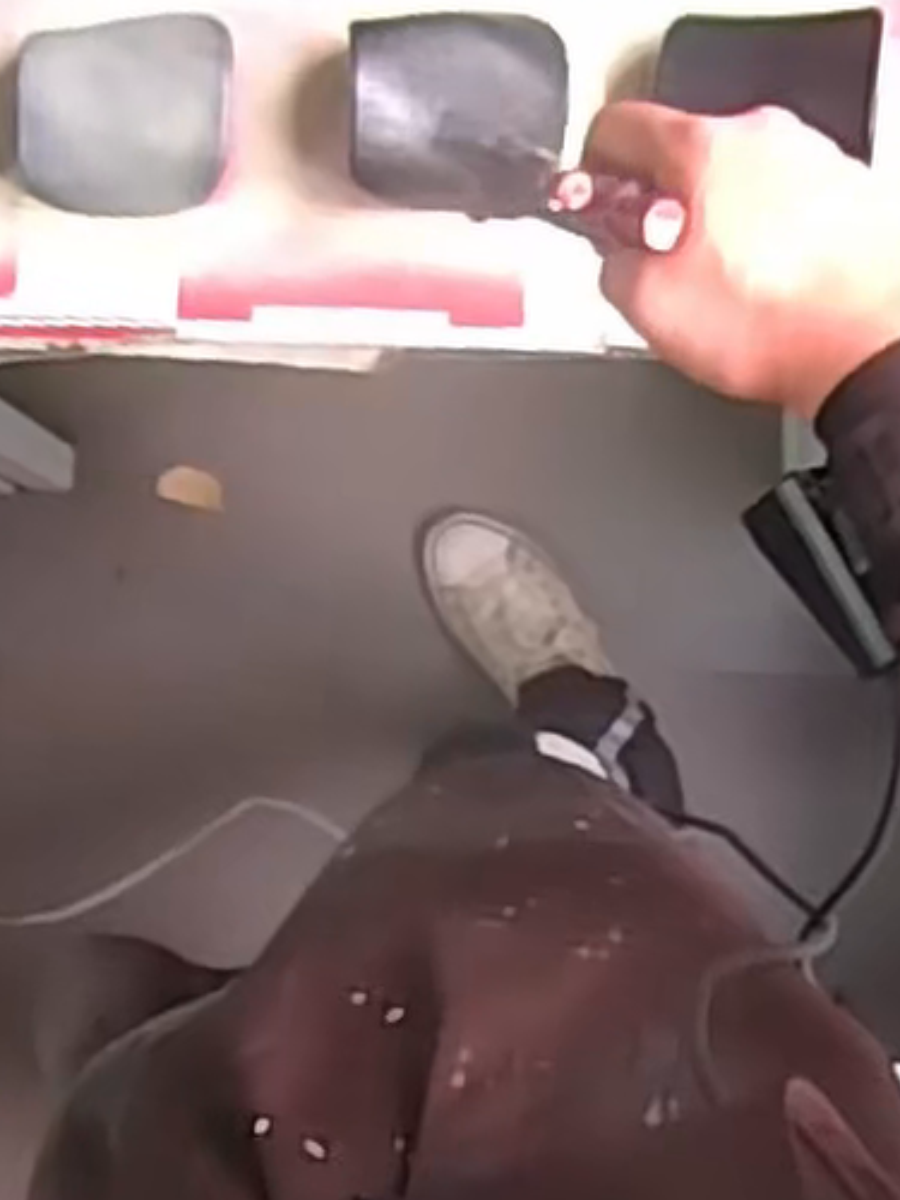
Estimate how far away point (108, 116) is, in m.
0.70
